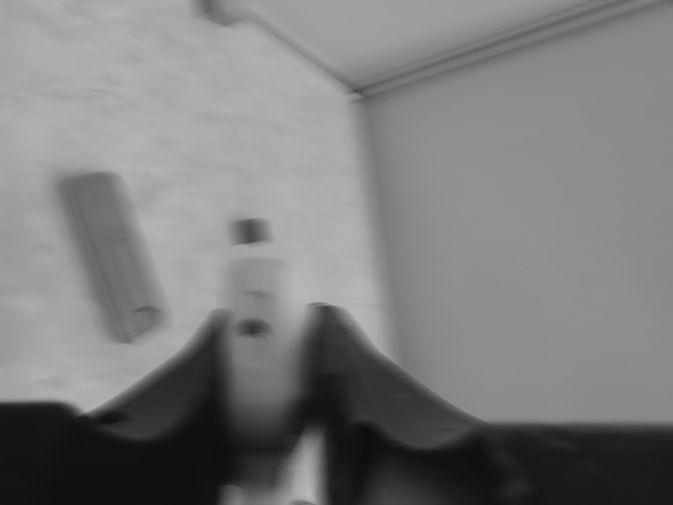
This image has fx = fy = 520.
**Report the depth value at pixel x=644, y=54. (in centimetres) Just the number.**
81.9

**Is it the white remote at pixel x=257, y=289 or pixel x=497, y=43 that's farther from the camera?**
pixel x=497, y=43

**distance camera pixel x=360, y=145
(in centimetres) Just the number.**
94.1

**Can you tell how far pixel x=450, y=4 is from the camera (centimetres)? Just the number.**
76.2

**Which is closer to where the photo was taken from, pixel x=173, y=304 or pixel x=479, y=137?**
pixel x=173, y=304

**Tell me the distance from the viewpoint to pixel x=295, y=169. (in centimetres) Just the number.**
70.4

